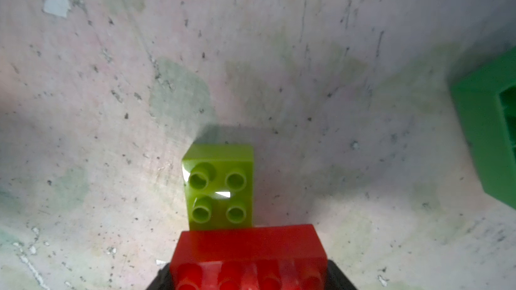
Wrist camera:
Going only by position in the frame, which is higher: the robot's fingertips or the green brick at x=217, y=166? The green brick at x=217, y=166 is higher in the frame.
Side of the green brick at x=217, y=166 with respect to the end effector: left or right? I'd say left.
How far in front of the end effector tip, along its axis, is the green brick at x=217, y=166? The green brick at x=217, y=166 is 1.0 cm ahead.
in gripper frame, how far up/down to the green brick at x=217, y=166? It's 4.5 cm up.
